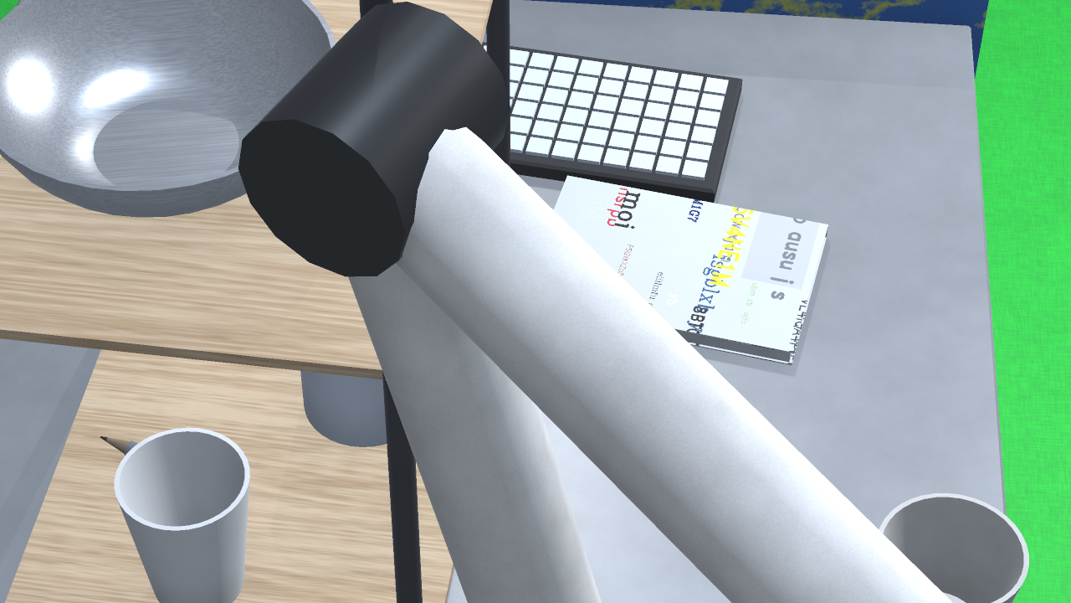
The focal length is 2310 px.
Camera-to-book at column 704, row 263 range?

The depth is 1.59 m.

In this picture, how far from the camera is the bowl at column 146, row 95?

Close to 1.24 m.

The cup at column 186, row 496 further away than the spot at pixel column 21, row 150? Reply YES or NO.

YES

